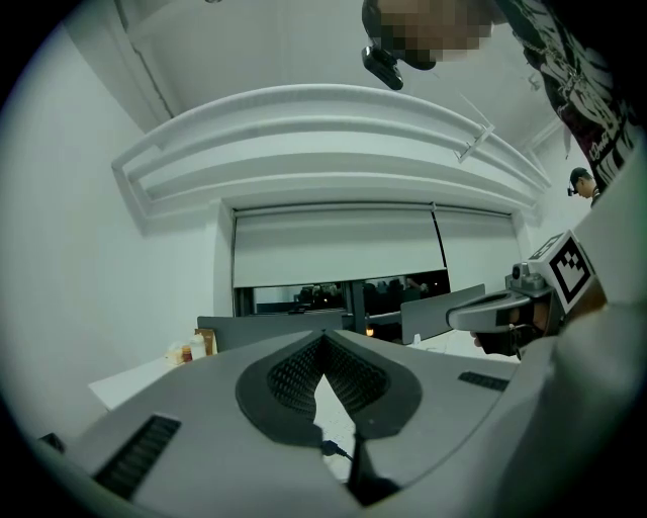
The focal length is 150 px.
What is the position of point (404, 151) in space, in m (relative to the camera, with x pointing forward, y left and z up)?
(0.937, -0.632, 0.815)

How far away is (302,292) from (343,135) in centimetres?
121.1

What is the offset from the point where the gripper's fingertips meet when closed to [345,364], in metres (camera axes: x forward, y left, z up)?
(-0.029, -0.006, -0.011)

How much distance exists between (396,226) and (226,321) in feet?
4.469

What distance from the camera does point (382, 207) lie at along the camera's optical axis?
119.0 cm

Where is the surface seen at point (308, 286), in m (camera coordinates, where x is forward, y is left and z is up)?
(1.188, 0.102, -0.226)

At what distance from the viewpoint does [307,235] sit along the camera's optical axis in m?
1.129

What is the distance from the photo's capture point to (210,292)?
0.807m

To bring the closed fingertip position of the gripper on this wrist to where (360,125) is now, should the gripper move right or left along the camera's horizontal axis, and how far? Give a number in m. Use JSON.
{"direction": "right", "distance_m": 0.218}

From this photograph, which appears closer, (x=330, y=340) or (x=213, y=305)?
(x=330, y=340)

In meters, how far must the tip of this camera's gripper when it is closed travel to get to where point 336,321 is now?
0.686

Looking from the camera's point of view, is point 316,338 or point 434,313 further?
point 434,313

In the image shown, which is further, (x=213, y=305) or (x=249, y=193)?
(x=249, y=193)

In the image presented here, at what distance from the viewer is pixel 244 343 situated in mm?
687

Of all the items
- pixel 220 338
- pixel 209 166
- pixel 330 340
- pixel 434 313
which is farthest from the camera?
pixel 209 166

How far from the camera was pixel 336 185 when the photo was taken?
3.240ft

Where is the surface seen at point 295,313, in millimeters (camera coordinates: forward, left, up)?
(1111, 198, -418)

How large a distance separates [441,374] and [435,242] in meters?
1.488

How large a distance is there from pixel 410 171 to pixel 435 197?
0.340 m

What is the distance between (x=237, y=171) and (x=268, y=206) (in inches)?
14.13

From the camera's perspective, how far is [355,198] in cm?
113.3

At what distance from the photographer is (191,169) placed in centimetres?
85.7

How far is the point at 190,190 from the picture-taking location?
3.145 ft

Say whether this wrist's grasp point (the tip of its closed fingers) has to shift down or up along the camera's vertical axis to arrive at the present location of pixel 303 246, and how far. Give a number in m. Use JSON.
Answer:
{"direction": "up", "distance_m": 0.140}

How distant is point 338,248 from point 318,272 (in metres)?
0.229

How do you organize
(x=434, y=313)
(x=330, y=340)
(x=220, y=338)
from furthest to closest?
(x=434, y=313)
(x=220, y=338)
(x=330, y=340)

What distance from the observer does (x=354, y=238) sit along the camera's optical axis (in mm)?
1139
